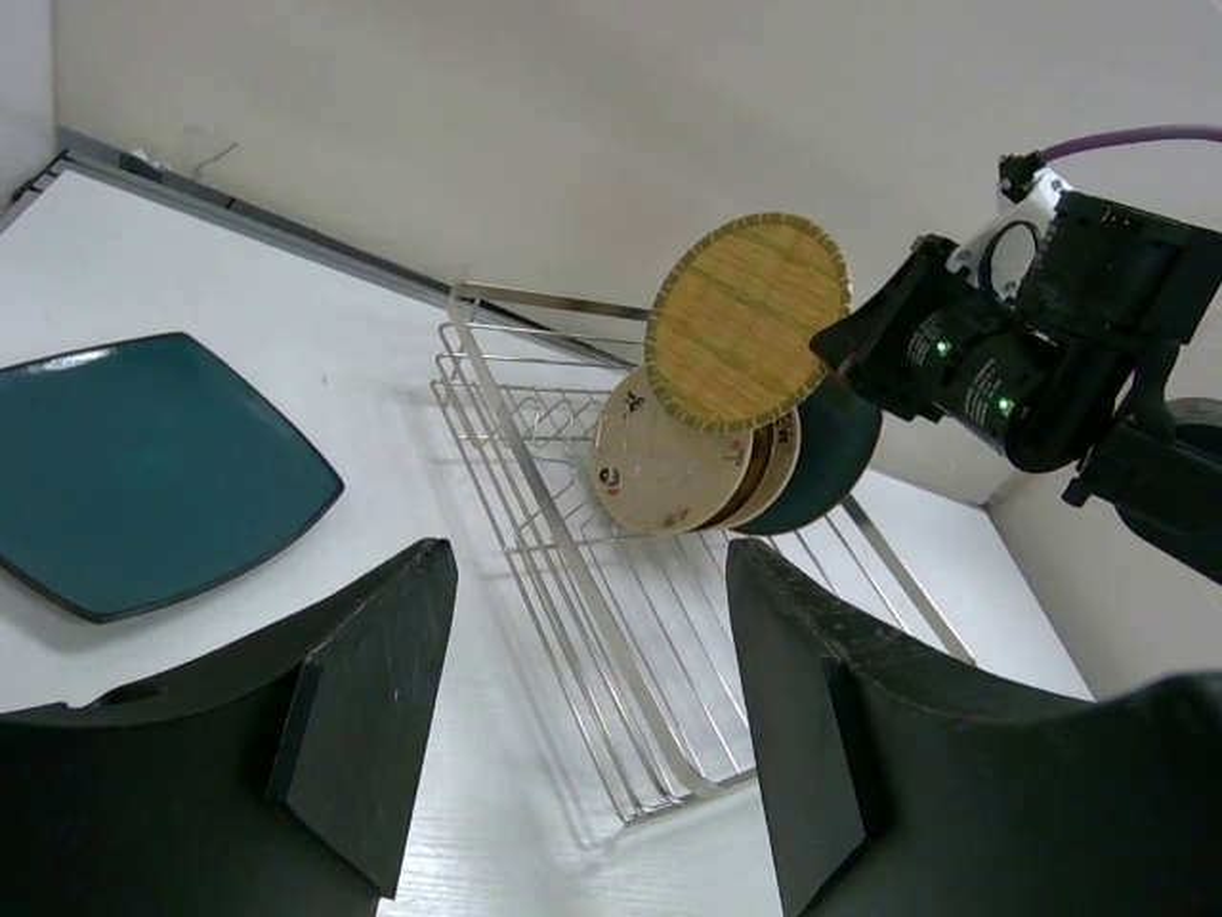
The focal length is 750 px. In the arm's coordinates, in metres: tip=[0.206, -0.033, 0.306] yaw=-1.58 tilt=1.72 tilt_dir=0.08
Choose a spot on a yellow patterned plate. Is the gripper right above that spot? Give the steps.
Yellow patterned plate: pixel (745, 300)
Where the gripper would land: below the image
Offset right in the image ≈ 0.166 m
Offset up in the image ≈ 0.404 m
Image right, in the arm's axes = (cos(yaw), sin(yaw)) = (cos(-1.58), sin(-1.58)) = (-0.009, -1.000)
Image up, in the arm's axes = (-sin(yaw), cos(yaw)) = (1.000, -0.009)
Move = offset right * image right + offset up * image up = 0.166 * (-0.009, -1.000) + 0.404 * (1.000, -0.009) = (0.403, -0.170) m
Goal = tip + move = (0.206, -0.033) + (0.403, -0.170) = (0.609, -0.203) m
Length of the move = sqrt(0.403^2 + (-0.170)^2) = 0.437 m
Lined up (within 0.02 m)? 0.437 >= 0.02, so no
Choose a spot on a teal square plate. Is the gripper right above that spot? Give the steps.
Teal square plate: pixel (155, 478)
Where the gripper would land: below the image
Offset right in the image ≈ -0.150 m
Offset up in the image ≈ 0.219 m
Image right, in the arm's axes = (cos(yaw), sin(yaw)) = (cos(-1.58), sin(-1.58)) = (-0.009, -1.000)
Image up, in the arm's axes = (-sin(yaw), cos(yaw)) = (1.000, -0.009)
Move = offset right * image right + offset up * image up = -0.150 * (-0.009, -1.000) + 0.219 * (1.000, -0.009) = (0.220, 0.148) m
Goal = tip + move = (0.206, -0.033) + (0.220, 0.148) = (0.426, 0.115) m
Length of the move = sqrt(0.220^2 + 0.148^2) = 0.265 m
Lined up (within 0.02 m)? 0.265 >= 0.02, so no
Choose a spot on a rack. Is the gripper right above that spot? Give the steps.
Rack: pixel (655, 660)
Where the gripper would land: below the image
Offset right in the image ≈ 0.198 m
Offset up in the image ≈ 0.222 m
Image right, in the arm's axes = (cos(yaw), sin(yaw)) = (cos(-1.58), sin(-1.58)) = (-0.009, -1.000)
Image up, in the arm's axes = (-sin(yaw), cos(yaw)) = (1.000, -0.009)
Move = offset right * image right + offset up * image up = 0.198 * (-0.009, -1.000) + 0.222 * (1.000, -0.009) = (0.220, -0.200) m
Goal = tip + move = (0.206, -0.033) + (0.220, -0.200) = (0.426, -0.233) m
Length of the move = sqrt(0.220^2 + (-0.200)^2) = 0.297 m
Lined up (within 0.02 m)? 0.297 >= 0.02, so no
